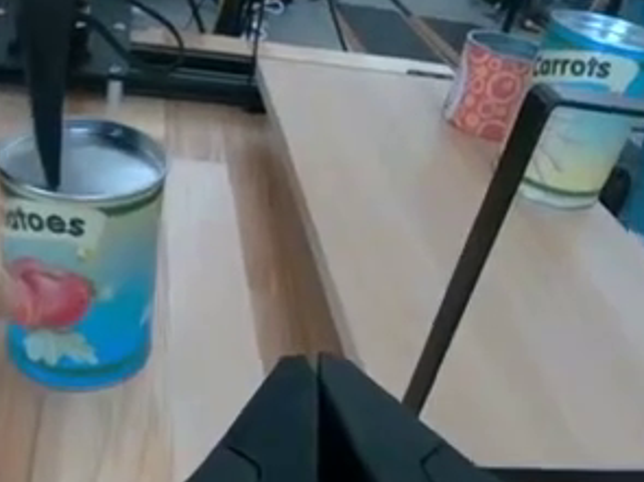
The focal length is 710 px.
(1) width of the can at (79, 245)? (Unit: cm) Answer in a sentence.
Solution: Edge to edge, the can at (79, 245) spans 6 centimeters.
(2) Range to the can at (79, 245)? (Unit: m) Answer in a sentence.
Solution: Seen from the camera, the can at (79, 245) lies at a depth of 0.26 meters.
